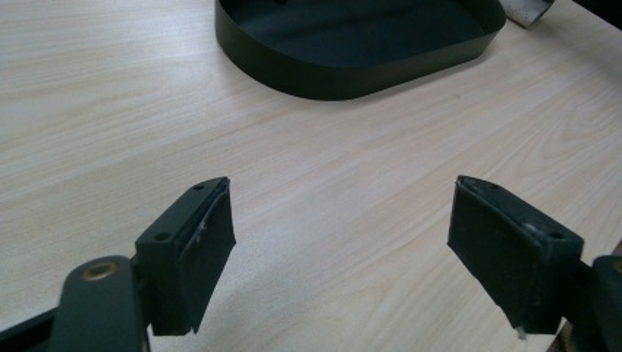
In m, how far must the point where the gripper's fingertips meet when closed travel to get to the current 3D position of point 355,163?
0.090

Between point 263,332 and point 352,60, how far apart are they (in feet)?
0.689

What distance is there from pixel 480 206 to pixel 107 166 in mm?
168

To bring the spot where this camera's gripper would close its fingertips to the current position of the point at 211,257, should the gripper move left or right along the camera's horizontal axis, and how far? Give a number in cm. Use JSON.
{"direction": "left", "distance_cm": 3.6}

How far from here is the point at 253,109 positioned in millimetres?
206

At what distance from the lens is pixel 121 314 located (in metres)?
0.052

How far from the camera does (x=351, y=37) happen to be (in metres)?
0.277

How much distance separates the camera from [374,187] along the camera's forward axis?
19.3 centimetres

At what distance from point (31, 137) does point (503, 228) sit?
0.687 ft

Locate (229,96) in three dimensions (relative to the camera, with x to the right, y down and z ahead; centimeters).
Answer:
(-5.3, -5.2, 20.7)

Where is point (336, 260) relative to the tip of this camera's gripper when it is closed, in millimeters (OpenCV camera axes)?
(3, 35, 48)

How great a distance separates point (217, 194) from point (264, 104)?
0.430ft

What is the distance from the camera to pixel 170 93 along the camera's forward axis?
19.7 cm

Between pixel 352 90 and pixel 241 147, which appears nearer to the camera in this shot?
pixel 241 147

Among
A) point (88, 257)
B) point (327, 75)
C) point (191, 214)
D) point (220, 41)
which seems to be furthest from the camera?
point (220, 41)

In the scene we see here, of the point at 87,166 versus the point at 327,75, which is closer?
the point at 87,166

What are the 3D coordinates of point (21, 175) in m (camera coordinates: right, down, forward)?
(-0.137, 0.000, 0.149)

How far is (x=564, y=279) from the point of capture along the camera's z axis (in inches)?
2.58

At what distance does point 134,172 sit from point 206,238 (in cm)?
10.7

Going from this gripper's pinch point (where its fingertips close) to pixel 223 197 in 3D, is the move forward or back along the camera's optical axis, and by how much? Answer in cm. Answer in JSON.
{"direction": "back", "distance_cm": 2.2}

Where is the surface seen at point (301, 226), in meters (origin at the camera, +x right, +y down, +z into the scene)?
(-0.005, 0.026, 0.168)

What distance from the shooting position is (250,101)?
20.9 centimetres

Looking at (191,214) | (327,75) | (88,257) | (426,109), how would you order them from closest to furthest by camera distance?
(191,214) → (88,257) → (327,75) → (426,109)

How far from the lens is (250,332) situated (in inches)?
5.34

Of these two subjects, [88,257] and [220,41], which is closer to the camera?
[88,257]

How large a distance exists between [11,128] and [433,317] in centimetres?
23.4

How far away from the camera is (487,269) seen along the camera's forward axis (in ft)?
0.270
